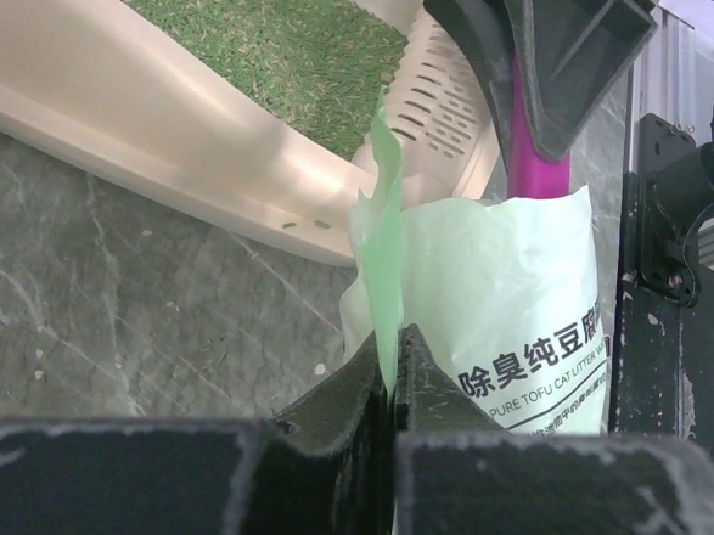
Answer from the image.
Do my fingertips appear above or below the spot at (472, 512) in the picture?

Above.

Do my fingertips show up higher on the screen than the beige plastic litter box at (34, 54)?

No.

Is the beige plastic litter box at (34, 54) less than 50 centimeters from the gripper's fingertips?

Yes.

